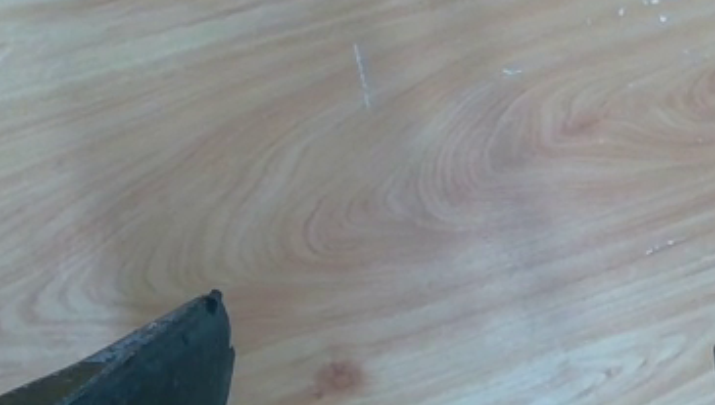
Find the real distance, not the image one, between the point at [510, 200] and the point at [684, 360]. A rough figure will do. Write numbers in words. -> nine centimetres
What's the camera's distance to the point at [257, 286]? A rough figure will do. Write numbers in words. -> twenty-nine centimetres
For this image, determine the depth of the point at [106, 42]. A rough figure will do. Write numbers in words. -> twenty-nine centimetres
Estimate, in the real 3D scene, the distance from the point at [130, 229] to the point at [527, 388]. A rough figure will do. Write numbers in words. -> fifteen centimetres
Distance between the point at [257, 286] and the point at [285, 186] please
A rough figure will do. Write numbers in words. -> three centimetres
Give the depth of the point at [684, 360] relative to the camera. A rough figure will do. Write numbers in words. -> thirty-one centimetres
